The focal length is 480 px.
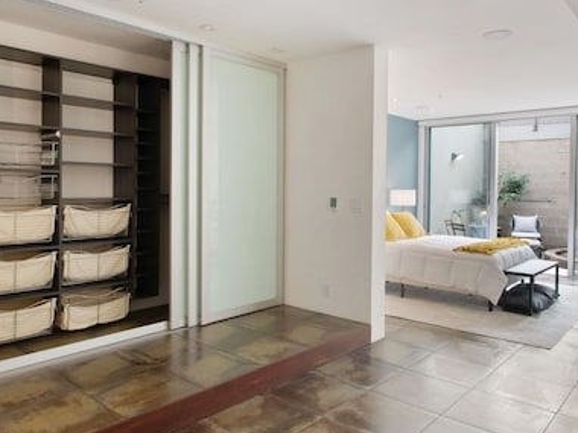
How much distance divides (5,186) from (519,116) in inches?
283

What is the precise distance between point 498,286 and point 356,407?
2.95 meters

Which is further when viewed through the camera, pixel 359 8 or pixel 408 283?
pixel 408 283

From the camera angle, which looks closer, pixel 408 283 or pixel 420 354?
pixel 420 354

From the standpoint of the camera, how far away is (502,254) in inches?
217

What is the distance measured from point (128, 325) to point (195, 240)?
2.88 ft

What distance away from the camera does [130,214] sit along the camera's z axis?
409 cm

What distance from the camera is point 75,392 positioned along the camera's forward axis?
9.24ft

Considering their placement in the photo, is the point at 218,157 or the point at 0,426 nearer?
the point at 0,426

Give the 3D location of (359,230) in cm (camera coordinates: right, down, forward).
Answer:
(62, 11, 418)

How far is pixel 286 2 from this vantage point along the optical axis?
309cm

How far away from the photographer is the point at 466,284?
546cm

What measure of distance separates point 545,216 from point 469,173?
63.0 inches

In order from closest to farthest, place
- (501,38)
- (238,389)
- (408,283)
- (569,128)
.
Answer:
(238,389) < (501,38) < (408,283) < (569,128)

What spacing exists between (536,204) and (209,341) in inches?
288

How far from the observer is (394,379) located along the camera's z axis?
3.44 meters

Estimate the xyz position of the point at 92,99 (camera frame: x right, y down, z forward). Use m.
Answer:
(-1.63, -0.97, 3.85)

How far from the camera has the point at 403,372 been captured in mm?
3552

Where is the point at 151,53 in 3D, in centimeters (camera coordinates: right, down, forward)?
(-132, -156, 443)

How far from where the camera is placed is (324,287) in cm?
450

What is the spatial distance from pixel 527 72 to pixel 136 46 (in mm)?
3973

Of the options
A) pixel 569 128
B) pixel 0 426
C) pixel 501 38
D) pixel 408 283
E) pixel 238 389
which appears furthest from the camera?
pixel 569 128

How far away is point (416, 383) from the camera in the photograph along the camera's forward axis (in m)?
3.37
